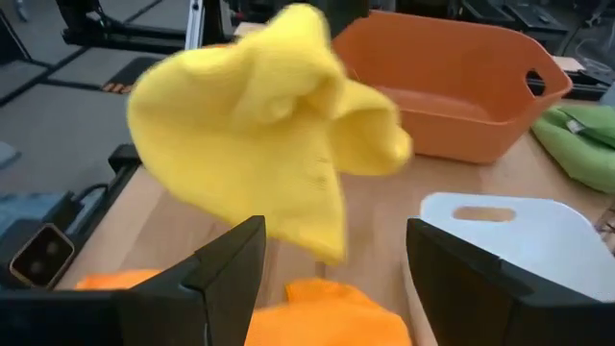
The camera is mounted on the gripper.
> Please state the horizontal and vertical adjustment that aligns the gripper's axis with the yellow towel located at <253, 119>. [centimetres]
Shift 4.0 cm to the left and 2.5 cm up.
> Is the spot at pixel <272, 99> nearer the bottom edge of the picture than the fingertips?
No.
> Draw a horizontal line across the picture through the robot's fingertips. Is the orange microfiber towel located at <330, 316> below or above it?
In the picture, the orange microfiber towel located at <330, 316> is below the robot's fingertips.
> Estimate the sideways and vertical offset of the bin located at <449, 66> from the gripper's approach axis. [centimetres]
Aligning the claw with the bin located at <449, 66> in the tool frame takes 19.8 cm to the right and 4.3 cm up.
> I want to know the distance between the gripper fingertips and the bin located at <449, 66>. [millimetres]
About 446 mm straight-line.
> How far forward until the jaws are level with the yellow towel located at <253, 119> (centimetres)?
About 6.6 cm, forward only.
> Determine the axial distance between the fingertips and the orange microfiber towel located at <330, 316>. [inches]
3.2 in or so.
